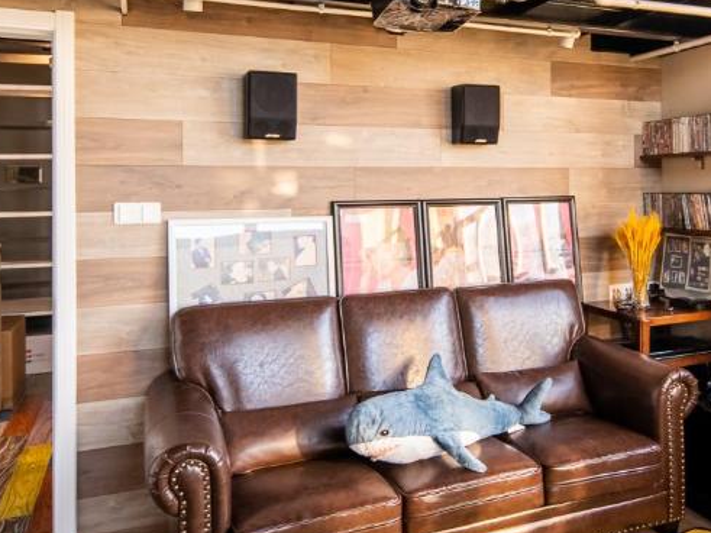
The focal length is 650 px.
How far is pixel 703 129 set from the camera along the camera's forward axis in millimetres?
3201

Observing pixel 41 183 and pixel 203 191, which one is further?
pixel 41 183

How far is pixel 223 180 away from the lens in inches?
118

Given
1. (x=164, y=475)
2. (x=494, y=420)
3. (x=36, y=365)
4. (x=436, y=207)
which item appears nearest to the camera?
(x=164, y=475)

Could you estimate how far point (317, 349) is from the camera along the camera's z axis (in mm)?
2872

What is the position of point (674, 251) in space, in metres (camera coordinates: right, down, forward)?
(1.82, -0.09, 3.55)

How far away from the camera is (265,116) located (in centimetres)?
287

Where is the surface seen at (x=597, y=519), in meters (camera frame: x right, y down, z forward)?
(0.97, 0.99, 2.62)

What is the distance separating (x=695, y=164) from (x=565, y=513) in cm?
206

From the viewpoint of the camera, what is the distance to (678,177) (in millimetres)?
3593

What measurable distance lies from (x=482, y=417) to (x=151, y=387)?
4.36ft

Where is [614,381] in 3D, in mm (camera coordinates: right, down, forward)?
(1185, 511, 2920)

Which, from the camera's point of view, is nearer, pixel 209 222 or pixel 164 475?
pixel 164 475

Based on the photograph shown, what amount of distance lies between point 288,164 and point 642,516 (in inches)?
84.3

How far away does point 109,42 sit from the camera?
110 inches

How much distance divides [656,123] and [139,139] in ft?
9.02

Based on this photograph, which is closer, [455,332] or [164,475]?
[164,475]

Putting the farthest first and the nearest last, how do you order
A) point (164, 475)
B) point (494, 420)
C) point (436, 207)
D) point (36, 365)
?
1. point (36, 365)
2. point (436, 207)
3. point (494, 420)
4. point (164, 475)

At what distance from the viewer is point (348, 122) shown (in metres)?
3.13

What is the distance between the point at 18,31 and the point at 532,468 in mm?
2679

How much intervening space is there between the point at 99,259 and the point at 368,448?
138 cm

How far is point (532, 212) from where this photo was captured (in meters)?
3.44

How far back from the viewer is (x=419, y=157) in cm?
326
